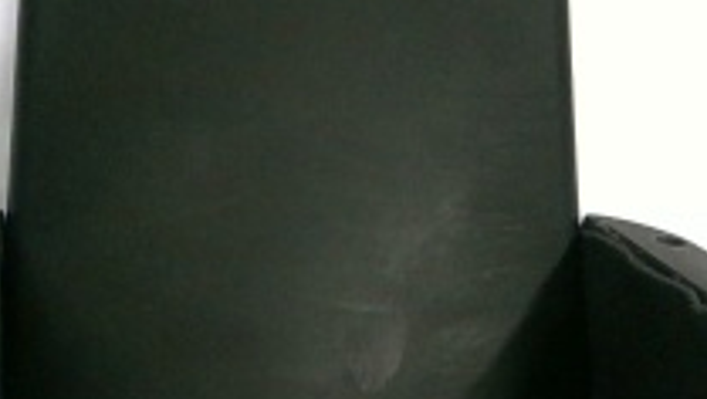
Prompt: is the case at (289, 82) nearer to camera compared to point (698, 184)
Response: yes

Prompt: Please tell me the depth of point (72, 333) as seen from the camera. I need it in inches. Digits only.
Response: 3.1

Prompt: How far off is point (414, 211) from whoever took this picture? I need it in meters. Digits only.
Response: 0.087

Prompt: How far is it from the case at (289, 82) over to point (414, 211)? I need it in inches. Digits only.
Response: 0.8

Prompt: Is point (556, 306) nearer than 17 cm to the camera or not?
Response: yes

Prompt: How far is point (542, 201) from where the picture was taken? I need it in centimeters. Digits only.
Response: 9.1

